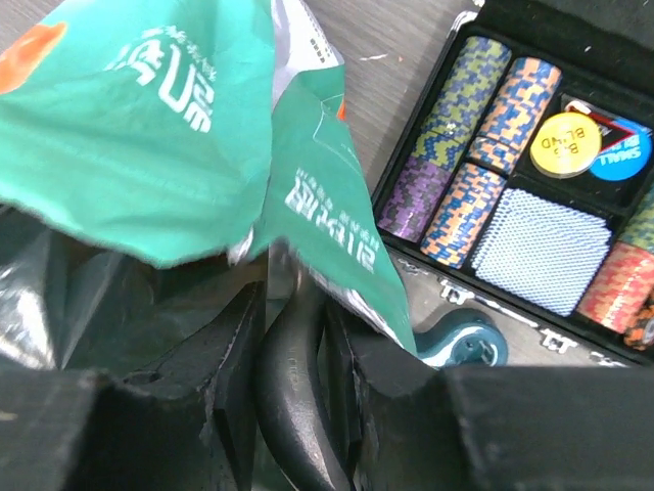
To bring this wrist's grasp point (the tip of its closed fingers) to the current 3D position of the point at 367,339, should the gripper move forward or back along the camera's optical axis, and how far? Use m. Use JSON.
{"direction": "back", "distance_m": 0.051}

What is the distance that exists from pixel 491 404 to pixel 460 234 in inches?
14.17

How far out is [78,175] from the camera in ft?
0.32

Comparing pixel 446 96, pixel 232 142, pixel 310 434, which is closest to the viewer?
pixel 310 434

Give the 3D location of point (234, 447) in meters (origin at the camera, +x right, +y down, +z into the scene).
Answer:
(-0.018, 0.038, 0.083)

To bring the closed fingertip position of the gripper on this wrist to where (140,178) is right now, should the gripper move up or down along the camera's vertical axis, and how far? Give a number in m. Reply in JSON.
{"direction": "up", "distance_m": 0.033}

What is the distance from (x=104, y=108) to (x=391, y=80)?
0.35 metres

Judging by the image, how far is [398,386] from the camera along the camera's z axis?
7.1 centimetres

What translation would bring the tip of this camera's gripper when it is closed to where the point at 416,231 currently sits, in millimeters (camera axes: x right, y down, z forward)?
(88, -29, 238)

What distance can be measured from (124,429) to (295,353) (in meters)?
0.07

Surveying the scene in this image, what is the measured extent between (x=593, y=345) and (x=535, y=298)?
5.9 centimetres

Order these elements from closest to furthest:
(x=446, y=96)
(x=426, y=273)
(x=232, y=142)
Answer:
(x=232, y=142) → (x=446, y=96) → (x=426, y=273)

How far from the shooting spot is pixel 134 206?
0.322ft

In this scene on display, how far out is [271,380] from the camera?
0.326 ft

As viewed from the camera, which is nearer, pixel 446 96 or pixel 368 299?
pixel 368 299

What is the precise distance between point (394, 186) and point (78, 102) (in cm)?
31.1

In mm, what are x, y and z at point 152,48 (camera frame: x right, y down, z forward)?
(-49, -55, 121)

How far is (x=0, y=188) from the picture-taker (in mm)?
90

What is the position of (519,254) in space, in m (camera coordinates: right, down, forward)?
(0.166, 0.008, 0.392)

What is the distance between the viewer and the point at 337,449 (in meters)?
0.09

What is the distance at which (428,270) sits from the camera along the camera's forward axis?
0.39 metres

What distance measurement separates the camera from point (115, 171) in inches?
3.95

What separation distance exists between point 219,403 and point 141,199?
0.05 meters

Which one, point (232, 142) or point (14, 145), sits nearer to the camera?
point (14, 145)

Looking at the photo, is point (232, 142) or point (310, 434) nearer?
point (310, 434)

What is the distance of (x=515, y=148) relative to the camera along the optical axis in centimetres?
36.8

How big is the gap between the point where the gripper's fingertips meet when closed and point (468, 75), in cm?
29.2
